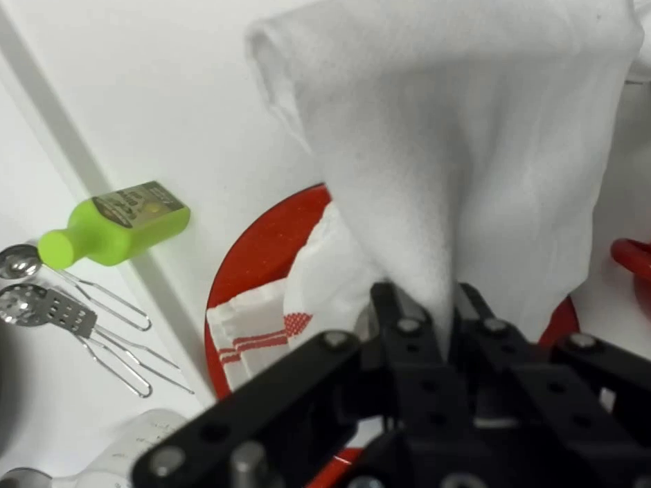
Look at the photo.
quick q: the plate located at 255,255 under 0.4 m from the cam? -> Yes.
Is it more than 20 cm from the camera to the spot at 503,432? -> No.
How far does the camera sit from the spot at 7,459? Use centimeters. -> 48.9 cm.
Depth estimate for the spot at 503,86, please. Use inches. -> 6.7 in.
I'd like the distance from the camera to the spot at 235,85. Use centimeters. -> 34.0 cm.
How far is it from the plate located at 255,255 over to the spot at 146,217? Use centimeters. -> 7.3 cm.
